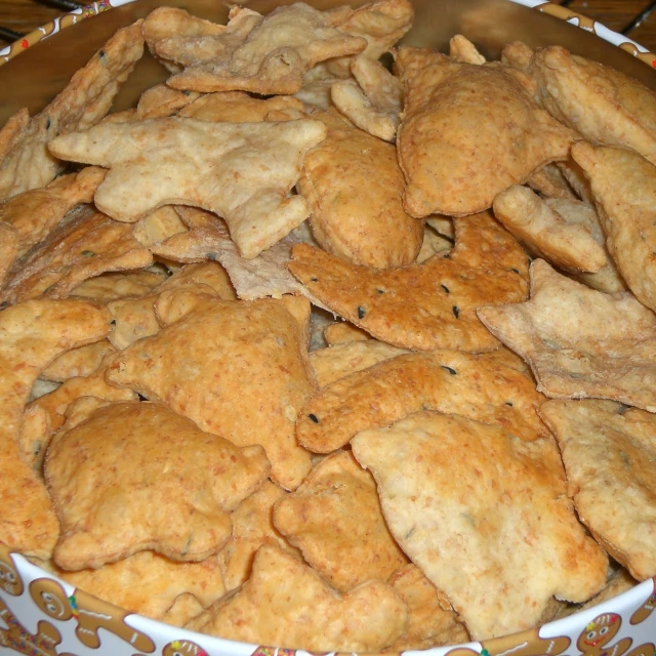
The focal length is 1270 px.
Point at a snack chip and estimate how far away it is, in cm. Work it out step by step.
Position in the image: (202, 171)
Endpoints: (50, 149), (294, 181)
Size in pixels = √((294 − 50)² + (181 − 149)²) = 246 px
Real size ≈ 5.8 cm
Distance from the camera = focal length × real size ÷ size in pixels = 1270 × 5.8 ÷ 246 = 29.9 cm
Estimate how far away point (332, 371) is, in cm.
28.8
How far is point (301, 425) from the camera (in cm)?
27.0
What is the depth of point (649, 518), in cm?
26.0
